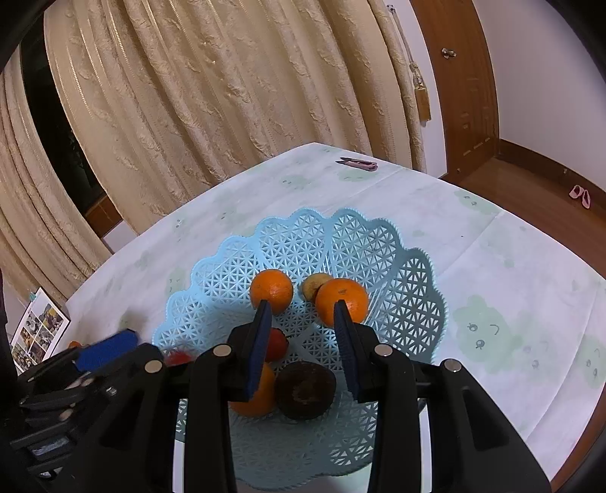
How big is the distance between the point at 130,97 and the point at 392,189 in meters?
0.688

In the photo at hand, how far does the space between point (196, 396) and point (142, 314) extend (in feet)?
1.043

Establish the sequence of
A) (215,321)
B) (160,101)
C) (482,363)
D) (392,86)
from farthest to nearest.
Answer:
(392,86), (160,101), (215,321), (482,363)

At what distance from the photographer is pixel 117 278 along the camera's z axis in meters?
0.417

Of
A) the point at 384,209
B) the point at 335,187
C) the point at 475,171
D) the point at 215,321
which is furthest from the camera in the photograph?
the point at 475,171

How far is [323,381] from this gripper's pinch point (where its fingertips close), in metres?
0.047

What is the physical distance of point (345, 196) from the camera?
0.319 m

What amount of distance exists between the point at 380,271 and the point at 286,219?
0.099 m

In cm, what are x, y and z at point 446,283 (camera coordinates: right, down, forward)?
(12.2, 2.9, 16.5)

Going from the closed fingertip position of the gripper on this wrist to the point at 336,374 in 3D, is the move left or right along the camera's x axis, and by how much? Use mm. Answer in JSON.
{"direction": "right", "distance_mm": 24}

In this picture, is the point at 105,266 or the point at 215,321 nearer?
the point at 215,321

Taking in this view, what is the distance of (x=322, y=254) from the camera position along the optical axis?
8.31 inches

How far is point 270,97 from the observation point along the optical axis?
2.224ft

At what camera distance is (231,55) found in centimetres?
46.7

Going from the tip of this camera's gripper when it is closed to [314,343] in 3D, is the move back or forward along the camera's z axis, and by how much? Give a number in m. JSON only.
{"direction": "forward", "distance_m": 0.041}

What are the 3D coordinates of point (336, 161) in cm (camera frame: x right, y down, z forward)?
(6.9, -16.6, 42.0)

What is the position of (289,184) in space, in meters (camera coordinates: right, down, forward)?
(-0.019, -0.118, 0.413)

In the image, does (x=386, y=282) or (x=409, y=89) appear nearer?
(x=386, y=282)

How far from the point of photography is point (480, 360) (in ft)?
0.358

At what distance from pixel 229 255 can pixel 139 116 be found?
56.8 centimetres

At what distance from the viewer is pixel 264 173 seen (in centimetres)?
50.5

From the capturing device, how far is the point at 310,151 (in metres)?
0.516

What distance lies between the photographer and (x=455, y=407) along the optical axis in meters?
0.044

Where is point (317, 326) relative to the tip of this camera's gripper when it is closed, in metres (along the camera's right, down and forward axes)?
(0.013, 0.026, 0.051)

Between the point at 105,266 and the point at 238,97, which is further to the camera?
the point at 238,97

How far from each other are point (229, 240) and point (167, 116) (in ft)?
2.129

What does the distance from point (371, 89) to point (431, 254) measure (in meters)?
0.785
